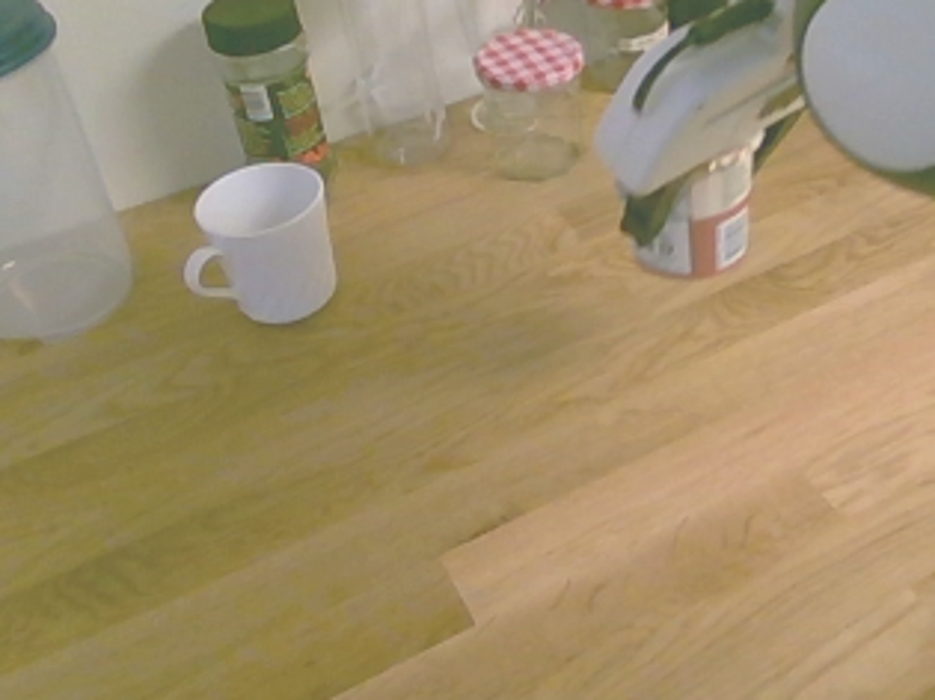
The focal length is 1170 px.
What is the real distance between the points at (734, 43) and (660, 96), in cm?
4.3
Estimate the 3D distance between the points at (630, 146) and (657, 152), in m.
0.014
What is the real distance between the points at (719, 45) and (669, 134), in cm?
4.4
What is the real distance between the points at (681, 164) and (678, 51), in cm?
7.3
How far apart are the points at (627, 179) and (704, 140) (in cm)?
4.2
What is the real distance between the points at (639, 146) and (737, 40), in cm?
6.3
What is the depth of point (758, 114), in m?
0.562
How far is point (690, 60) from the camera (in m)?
0.491
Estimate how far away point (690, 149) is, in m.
0.532
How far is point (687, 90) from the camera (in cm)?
49.2
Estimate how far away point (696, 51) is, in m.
0.482
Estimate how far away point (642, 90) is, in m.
0.486
